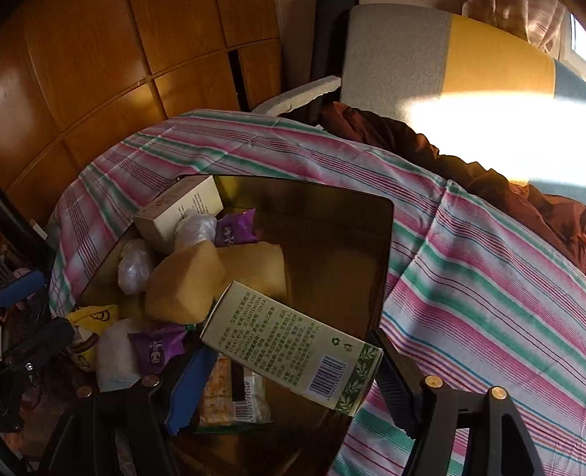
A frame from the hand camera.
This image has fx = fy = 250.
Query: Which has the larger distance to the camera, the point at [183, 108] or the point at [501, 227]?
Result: the point at [183, 108]
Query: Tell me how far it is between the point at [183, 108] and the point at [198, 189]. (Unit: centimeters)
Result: about 82.3 centimeters
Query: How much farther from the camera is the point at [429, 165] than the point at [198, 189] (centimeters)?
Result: about 9.6 centimeters
